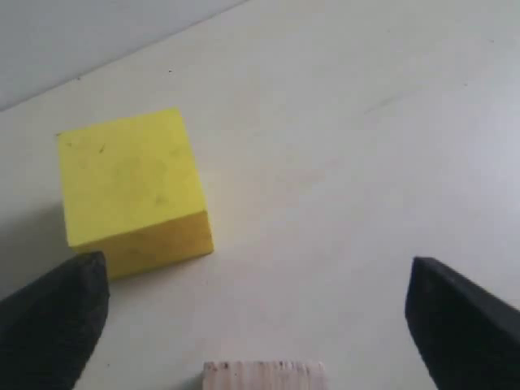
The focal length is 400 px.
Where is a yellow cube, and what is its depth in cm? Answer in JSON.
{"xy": [134, 205], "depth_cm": 17.9}
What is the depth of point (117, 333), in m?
0.21
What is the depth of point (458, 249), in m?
0.24
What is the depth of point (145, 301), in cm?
21.6
